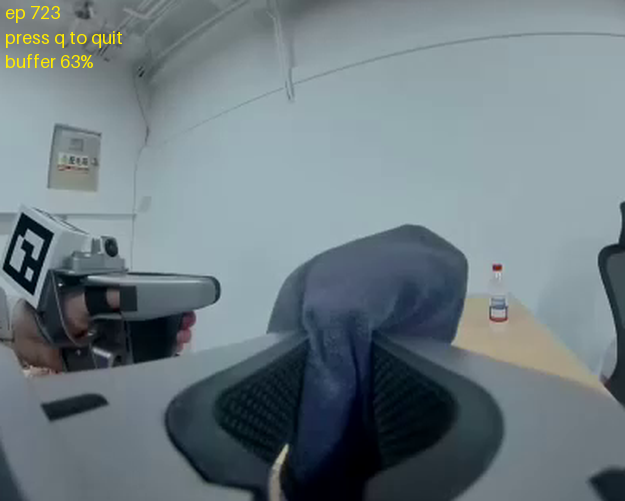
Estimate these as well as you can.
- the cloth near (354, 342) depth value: 4.0in.
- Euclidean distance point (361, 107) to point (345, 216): 25.2in.
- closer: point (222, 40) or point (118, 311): Point (118, 311).
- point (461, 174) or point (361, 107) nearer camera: Point (461, 174).
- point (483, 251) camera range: 38.9in.
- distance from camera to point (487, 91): 34.4in.
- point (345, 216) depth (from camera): 51.4in.
